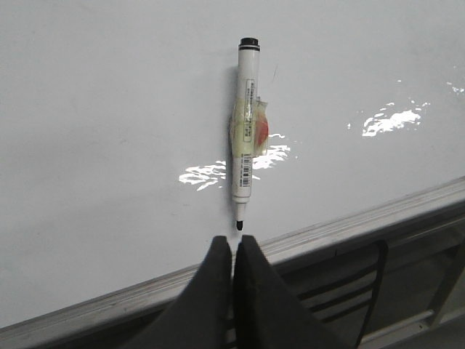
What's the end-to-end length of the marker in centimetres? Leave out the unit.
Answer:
13.6
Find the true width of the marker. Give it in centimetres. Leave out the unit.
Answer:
1.5
